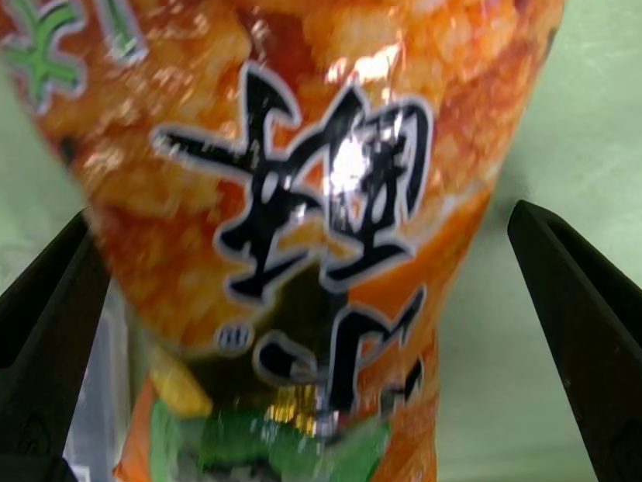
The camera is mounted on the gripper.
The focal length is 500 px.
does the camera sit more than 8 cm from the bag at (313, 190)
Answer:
no
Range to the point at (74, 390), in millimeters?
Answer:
88 mm
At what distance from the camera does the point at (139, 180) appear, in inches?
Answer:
2 in
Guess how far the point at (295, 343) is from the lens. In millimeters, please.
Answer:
73 mm
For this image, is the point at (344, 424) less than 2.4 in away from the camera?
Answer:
no
